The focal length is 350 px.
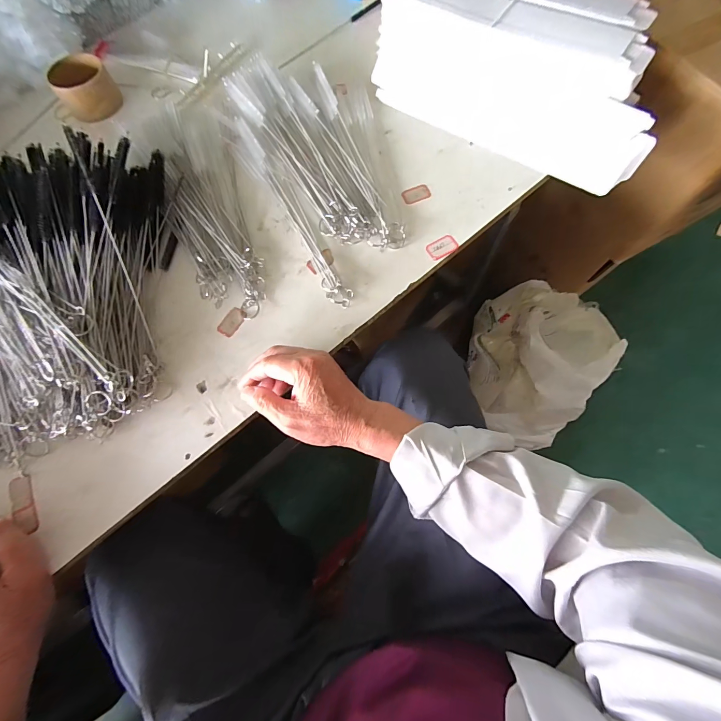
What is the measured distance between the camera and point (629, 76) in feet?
1.32

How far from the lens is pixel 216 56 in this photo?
533 millimetres

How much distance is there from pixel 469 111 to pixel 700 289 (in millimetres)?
1130

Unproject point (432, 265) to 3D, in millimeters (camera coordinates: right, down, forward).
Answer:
(87, -115, 422)

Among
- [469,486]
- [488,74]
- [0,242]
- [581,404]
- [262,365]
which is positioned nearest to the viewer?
[469,486]

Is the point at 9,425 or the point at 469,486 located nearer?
the point at 469,486

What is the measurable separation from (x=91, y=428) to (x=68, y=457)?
0.05 metres

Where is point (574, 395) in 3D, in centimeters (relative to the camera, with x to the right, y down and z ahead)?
(34.5, 5.7, 56.1)

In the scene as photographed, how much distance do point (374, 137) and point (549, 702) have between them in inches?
23.29

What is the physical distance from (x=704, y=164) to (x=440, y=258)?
0.41m

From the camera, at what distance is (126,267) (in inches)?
15.76

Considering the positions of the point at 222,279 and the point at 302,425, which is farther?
the point at 222,279

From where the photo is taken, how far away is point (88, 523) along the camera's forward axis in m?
0.36

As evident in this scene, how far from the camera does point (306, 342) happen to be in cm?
39.5

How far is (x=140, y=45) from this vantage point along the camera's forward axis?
55.4 cm

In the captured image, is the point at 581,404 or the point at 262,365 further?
the point at 581,404

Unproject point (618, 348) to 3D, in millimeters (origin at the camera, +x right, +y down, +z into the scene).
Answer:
(395, -18, 533)

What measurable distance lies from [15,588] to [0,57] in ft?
2.22

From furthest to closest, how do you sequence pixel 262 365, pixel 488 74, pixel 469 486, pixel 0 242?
1. pixel 488 74
2. pixel 0 242
3. pixel 262 365
4. pixel 469 486

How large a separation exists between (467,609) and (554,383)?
363 mm

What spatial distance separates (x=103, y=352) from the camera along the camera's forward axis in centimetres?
36.9

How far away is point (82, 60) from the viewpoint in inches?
18.68

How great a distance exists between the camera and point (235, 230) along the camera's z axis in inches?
17.50
